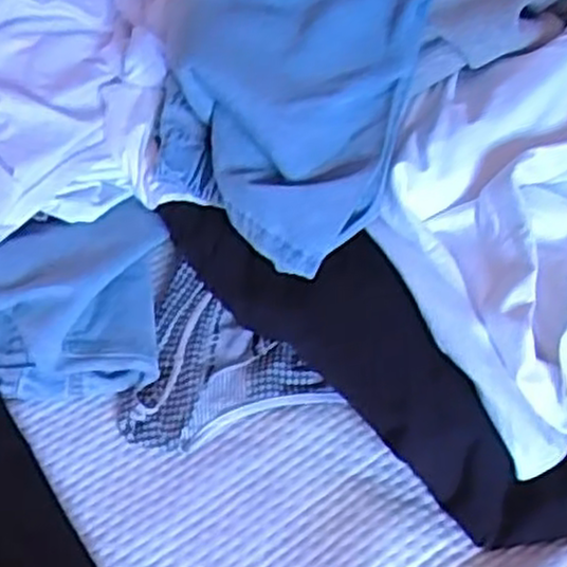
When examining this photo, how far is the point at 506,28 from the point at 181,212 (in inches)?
10.67

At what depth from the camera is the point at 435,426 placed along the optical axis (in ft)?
1.639

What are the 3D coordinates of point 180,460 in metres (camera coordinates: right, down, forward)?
(-0.070, 0.121, 0.556)

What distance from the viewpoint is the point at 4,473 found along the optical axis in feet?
1.813

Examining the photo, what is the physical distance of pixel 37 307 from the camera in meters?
0.589

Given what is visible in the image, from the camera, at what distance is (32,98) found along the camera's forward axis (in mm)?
635

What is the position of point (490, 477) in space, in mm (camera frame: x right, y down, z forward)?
(129, 122, 506)

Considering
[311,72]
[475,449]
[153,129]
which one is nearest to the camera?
[475,449]

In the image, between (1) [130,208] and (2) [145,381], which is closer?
(2) [145,381]

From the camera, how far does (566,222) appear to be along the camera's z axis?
55.1 centimetres

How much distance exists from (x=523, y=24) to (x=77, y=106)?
0.347 m

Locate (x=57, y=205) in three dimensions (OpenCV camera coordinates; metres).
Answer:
(-0.171, -0.059, 0.624)

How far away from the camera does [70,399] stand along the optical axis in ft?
1.928

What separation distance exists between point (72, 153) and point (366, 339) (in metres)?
0.268

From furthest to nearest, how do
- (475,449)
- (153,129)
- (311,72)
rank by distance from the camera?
1. (153,129)
2. (311,72)
3. (475,449)

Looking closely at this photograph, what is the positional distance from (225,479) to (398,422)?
12.7 cm

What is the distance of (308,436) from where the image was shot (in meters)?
0.562

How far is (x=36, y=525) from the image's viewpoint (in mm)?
530

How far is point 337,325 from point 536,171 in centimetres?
17.0

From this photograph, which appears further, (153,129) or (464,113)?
(153,129)

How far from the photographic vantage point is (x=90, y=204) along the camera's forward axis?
2.068 feet

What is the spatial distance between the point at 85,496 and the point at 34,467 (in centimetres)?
4.1
